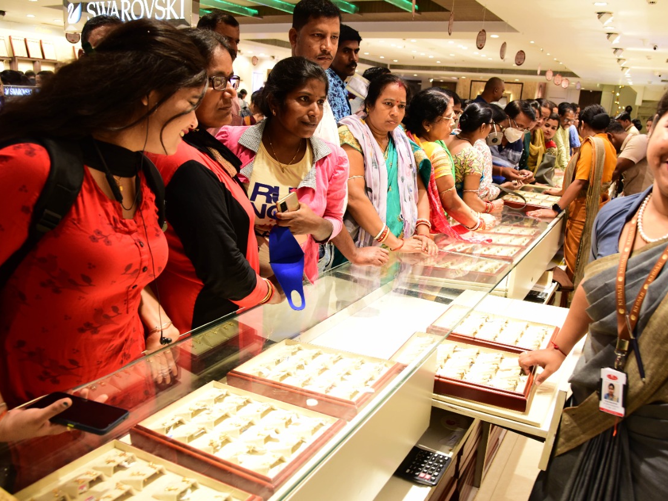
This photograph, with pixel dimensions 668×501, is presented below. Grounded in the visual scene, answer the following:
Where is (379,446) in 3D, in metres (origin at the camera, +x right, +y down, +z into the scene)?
(0.12, 0.52, 1.41)

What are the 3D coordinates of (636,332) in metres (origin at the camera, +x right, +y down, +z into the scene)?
(0.79, 0.21, 1.36)

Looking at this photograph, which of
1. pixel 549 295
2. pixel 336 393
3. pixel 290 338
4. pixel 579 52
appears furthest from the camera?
pixel 579 52

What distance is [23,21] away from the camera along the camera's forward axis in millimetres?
13533

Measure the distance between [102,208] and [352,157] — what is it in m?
1.57

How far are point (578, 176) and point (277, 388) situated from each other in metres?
4.47

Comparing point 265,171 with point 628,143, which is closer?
point 265,171

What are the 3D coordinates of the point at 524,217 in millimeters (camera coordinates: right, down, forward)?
(1514, -265, 4152)

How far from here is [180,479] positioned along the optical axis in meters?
1.02

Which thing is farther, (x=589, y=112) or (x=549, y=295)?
(x=589, y=112)

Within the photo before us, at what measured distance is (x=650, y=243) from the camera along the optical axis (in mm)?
1354

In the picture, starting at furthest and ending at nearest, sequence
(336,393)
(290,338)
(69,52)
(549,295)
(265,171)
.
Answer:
(69,52)
(549,295)
(265,171)
(290,338)
(336,393)

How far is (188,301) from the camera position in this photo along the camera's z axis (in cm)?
171

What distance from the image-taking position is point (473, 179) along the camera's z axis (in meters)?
3.67

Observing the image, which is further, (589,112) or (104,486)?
(589,112)

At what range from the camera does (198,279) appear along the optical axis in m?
1.69

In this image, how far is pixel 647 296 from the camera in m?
1.32

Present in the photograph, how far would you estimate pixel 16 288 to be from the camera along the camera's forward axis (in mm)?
1140

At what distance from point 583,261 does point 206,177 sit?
447 centimetres

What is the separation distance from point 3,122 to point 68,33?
2.26 metres

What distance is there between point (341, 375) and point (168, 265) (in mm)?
674

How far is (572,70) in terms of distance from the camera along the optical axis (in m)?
18.7

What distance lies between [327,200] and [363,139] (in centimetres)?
53
